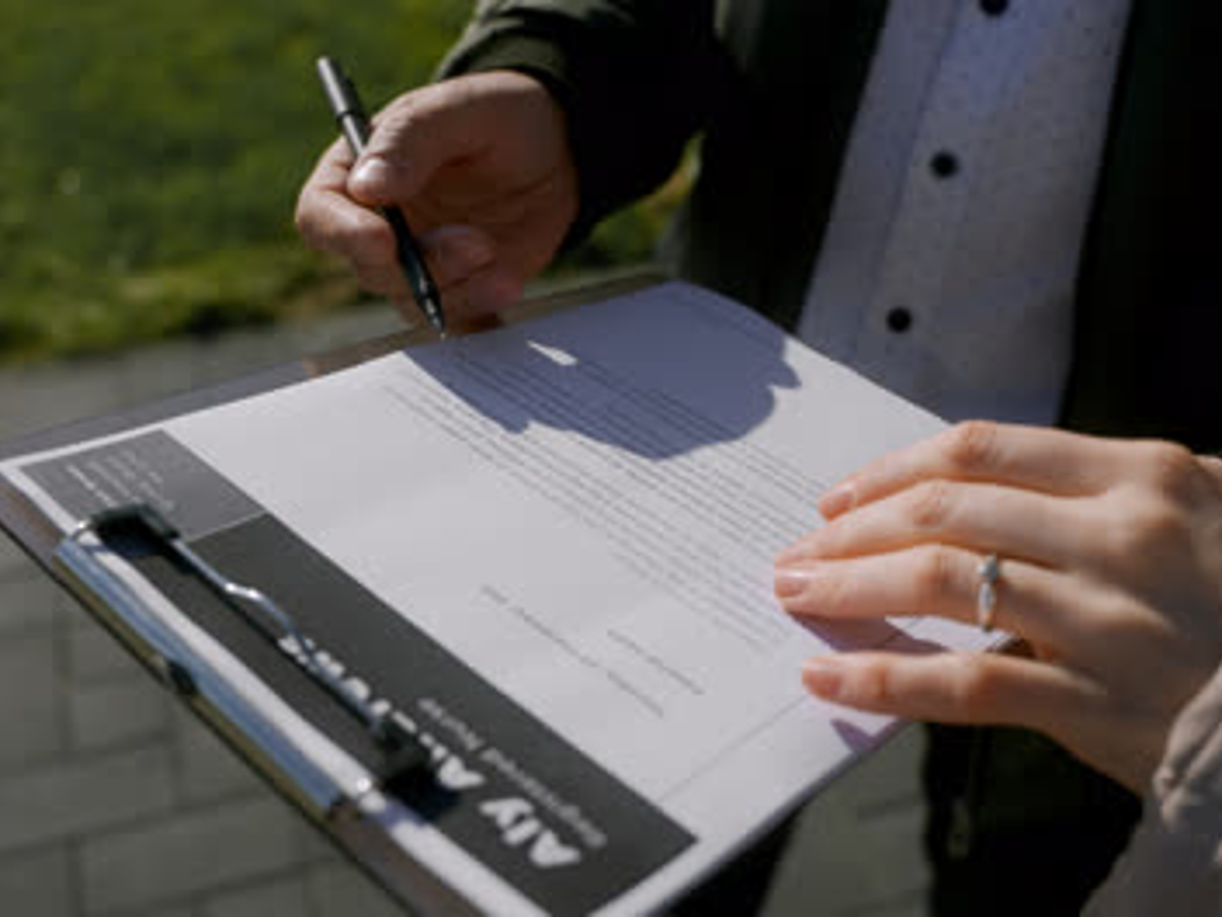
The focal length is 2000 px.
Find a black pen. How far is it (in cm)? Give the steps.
Location: (394, 217)
Edge pixels: (324, 57), (442, 335)
Apparent span = sqrt((442 - 324)^2 + (335 - 57)^2) = 302 px
Real span ≈ 12.3 cm
Distance from the camera = focal length * real span / apparent span = 2000 * 12.3 / 302 = 81.5 cm
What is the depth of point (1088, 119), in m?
0.80
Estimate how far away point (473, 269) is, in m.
0.78
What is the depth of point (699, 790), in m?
0.58
